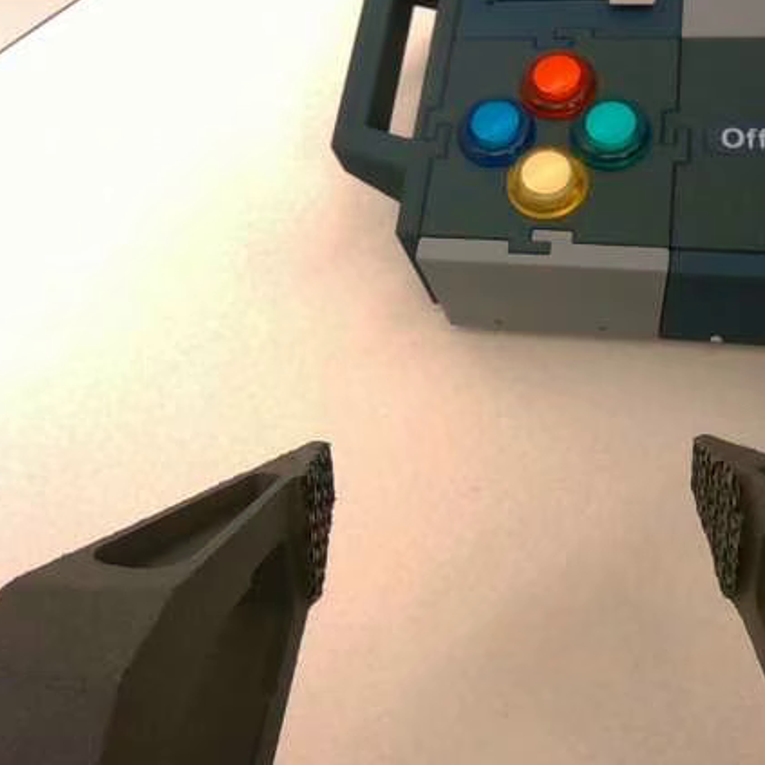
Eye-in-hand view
I'm about to grab the yellow button. How wide is it? Answer: 1.3 inches
